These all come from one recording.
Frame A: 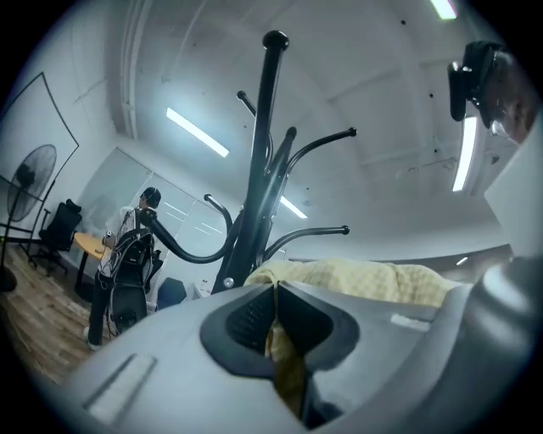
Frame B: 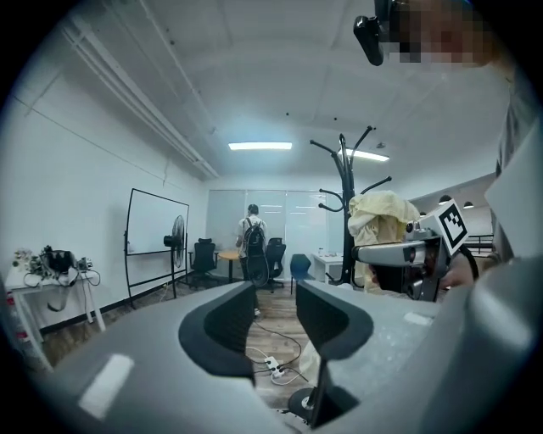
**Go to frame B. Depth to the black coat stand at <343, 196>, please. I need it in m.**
0.50 m.

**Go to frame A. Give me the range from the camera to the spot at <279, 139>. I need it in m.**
2.27 m.

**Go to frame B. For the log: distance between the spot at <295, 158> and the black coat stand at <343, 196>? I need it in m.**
3.25 m.

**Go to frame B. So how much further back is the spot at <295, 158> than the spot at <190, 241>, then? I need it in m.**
0.58 m.

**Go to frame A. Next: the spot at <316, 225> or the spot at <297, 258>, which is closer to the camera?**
The spot at <297, 258>.

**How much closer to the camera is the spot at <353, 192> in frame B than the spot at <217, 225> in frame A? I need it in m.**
2.26 m.

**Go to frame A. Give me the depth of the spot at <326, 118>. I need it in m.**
1.69 m.

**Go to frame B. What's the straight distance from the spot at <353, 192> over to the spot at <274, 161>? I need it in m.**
3.20 m.

